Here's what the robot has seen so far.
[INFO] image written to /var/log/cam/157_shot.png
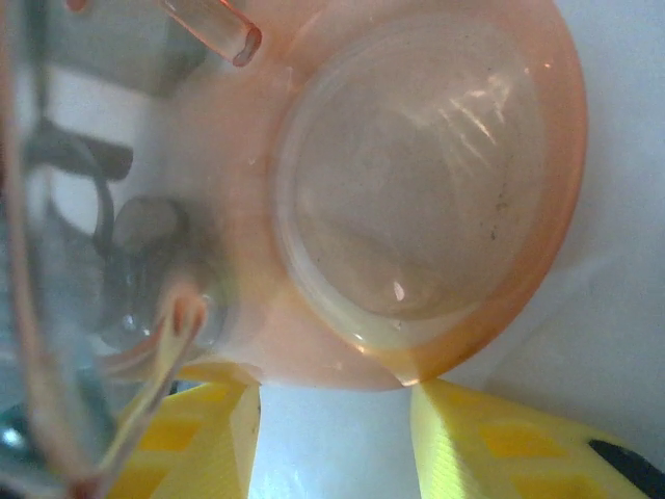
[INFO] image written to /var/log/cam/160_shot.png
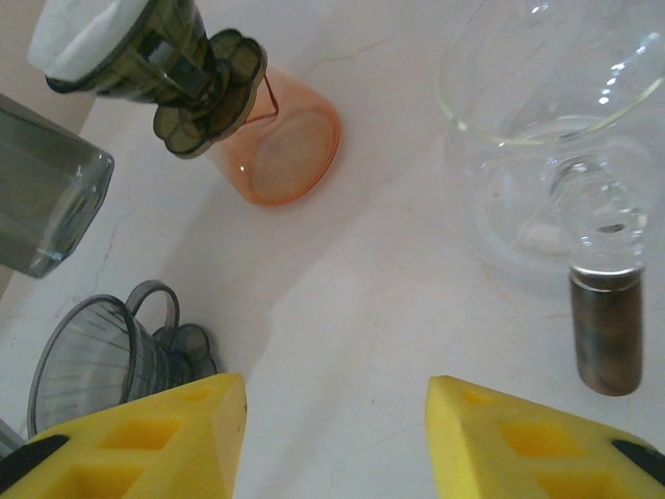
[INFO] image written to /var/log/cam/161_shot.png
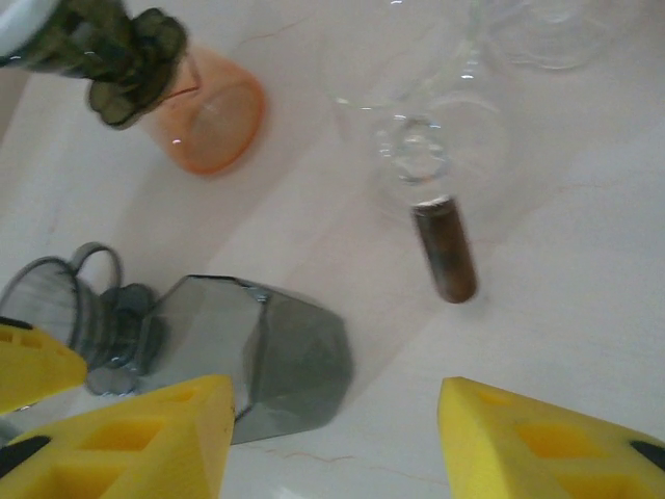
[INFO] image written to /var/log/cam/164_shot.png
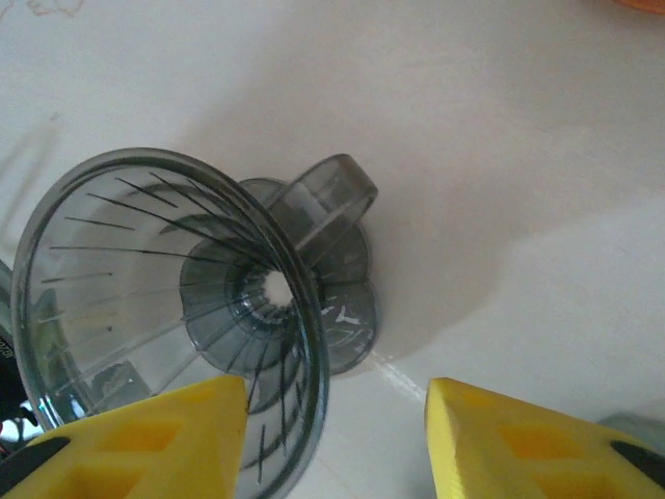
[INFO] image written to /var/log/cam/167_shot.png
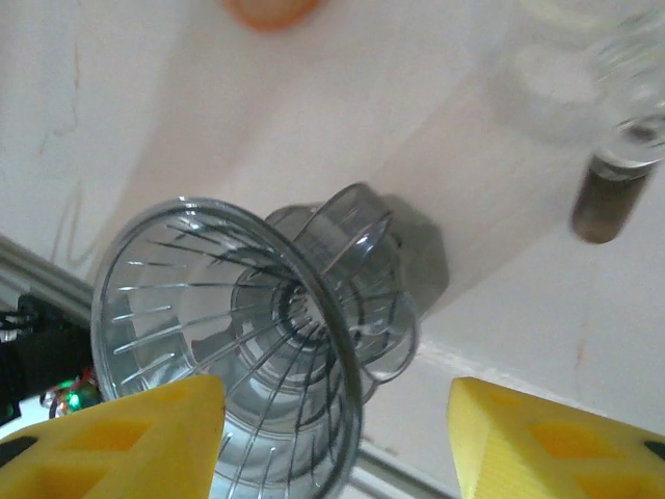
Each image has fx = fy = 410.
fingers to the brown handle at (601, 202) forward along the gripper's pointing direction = 8 centimetres
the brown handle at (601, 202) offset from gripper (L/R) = 11 centimetres to the right
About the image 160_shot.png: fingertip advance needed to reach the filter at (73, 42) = 15 centimetres
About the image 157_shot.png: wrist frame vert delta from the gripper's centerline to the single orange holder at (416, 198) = 4 centimetres up
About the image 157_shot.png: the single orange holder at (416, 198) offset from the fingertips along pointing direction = 3 centimetres
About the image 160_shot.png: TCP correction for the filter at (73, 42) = 13 centimetres to the left and 7 centimetres up
